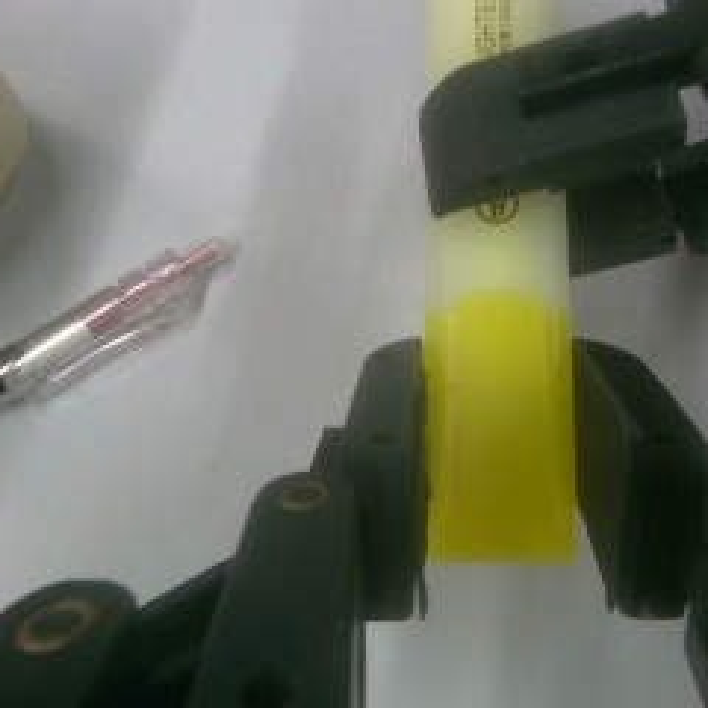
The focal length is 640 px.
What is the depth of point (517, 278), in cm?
8.9
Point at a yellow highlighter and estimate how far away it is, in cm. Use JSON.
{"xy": [500, 311], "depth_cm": 8.8}
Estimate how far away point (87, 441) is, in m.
0.157
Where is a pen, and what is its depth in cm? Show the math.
Pixel: (131, 311)
Endpoints: (1, 349), (28, 394)
Size in the image = √((28 − 1)² + (394 − 349)²) = 52 px
Real size ≈ 1.3 cm
Distance = focal length × real size ÷ size in the image = 640 × 1.3 ÷ 52 = 16.0 cm
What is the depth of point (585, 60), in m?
0.080
